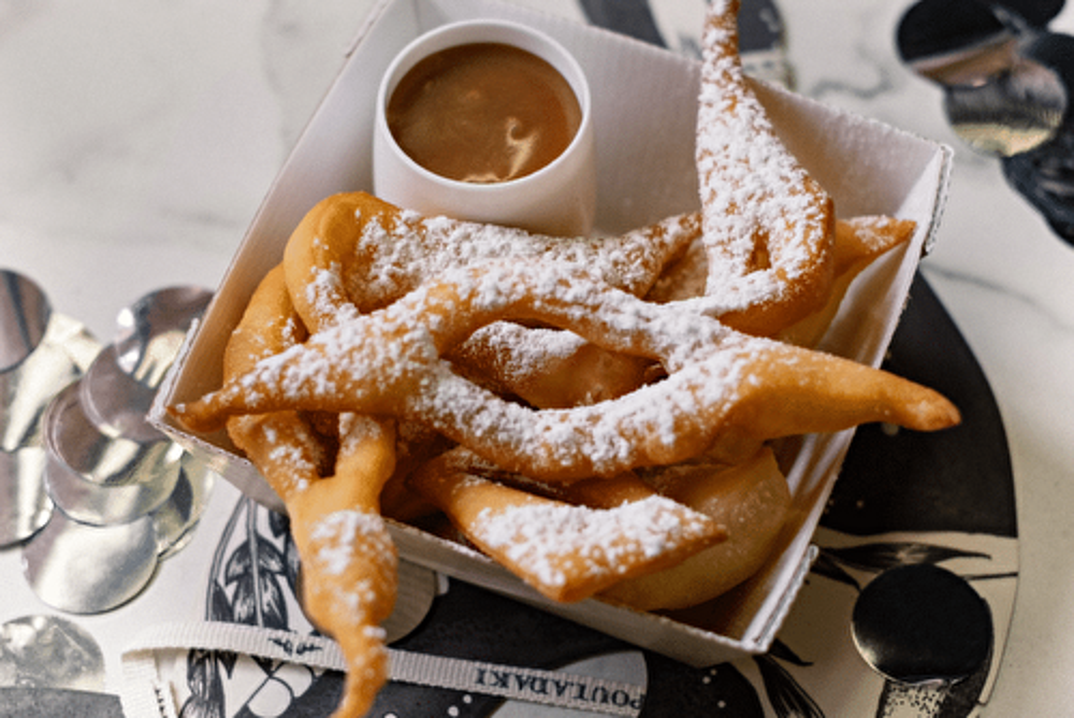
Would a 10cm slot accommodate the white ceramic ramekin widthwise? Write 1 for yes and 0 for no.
1
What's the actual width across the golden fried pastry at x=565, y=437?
4cm
